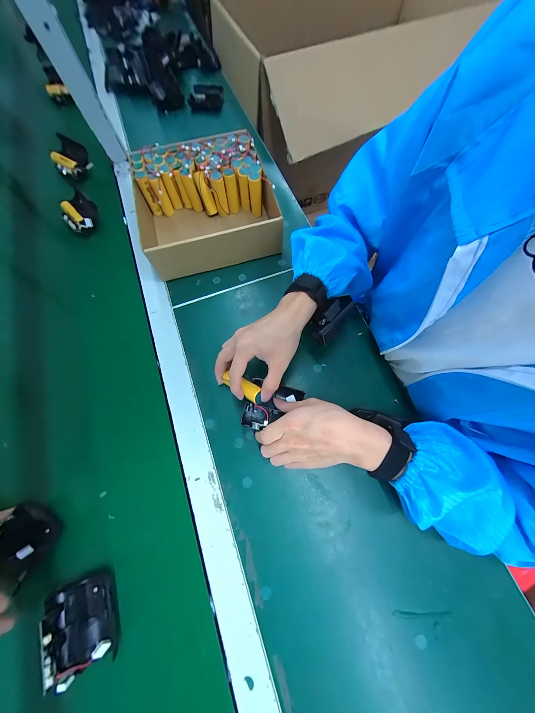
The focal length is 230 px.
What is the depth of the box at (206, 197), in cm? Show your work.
Opposite edges: (137, 218), (272, 186)
Actual span ≈ 25.6 cm
Span in pixels = √((272 − 137)² + (218 − 186)²) = 139 px
Depth = focal length × actual span / span in pixels = 230 × 25.6 / 139 = 42.4 cm
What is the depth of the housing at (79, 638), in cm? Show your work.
Opposite edges: (110, 568), (44, 694)
Actual span ≈ 15.7 cm
Span in pixels = √((110 − 44)² + (694 − 568)²) = 142 px
Depth = focal length × actual span / span in pixels = 230 × 15.7 / 142 = 25.4 cm
